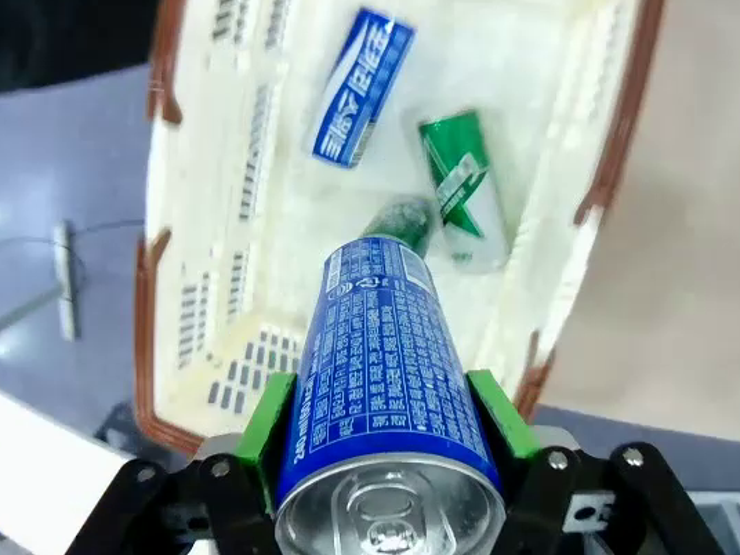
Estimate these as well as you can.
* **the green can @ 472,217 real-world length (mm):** 129
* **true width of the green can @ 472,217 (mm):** 47
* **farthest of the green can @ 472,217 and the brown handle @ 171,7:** green can
